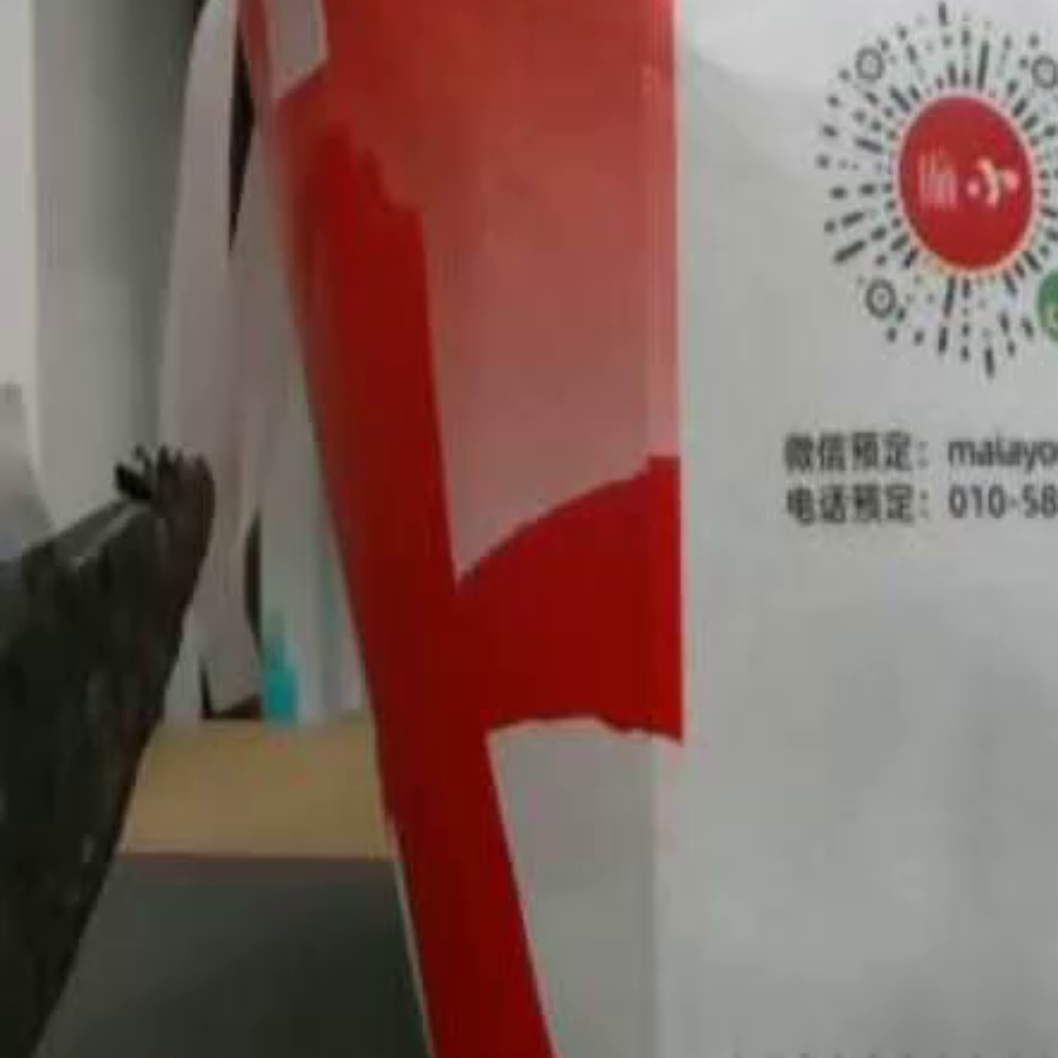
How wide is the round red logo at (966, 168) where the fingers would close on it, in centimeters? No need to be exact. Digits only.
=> 2
